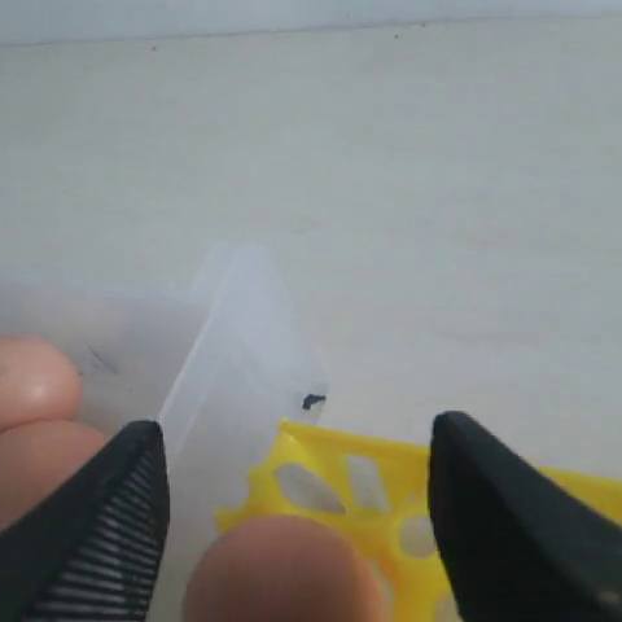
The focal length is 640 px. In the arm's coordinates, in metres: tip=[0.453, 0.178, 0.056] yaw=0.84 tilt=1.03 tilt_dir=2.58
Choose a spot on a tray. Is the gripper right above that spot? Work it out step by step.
Tray: pixel (323, 474)
Where the gripper would land: (366, 574)
Offset right in the image: about -0.009 m
Offset up in the image: about 0.025 m
Image right, in the arm's axes = (cos(yaw), sin(yaw)) = (cos(0.84), sin(0.84)) = (0.667, 0.745)
Image up, in the arm's axes = (-sin(yaw), cos(yaw)) = (-0.745, 0.667)
Move = offset right * image right + offset up * image up = -0.009 * (0.667, 0.745) + 0.025 * (-0.745, 0.667) = (-0.025, 0.010) m
New position = tip + move = (0.453, 0.178) + (-0.025, 0.010) = (0.428, 0.188) m
Length of the move = sqrt((-0.025)^2 + 0.010^2) = 0.027 m
Lined up (within 0.02 m)? 0.027 >= 0.02, so no
